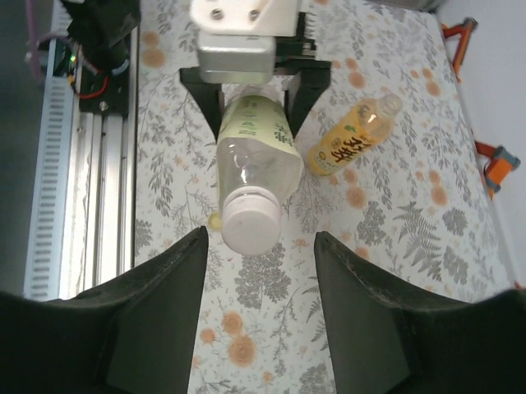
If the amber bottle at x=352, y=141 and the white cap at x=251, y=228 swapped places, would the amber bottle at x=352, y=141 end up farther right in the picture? No
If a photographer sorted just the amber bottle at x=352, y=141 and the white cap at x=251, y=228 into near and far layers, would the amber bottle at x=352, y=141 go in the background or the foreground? The background
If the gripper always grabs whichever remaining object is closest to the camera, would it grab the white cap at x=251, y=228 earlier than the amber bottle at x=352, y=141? Yes
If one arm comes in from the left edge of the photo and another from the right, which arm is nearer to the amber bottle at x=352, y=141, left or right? Right
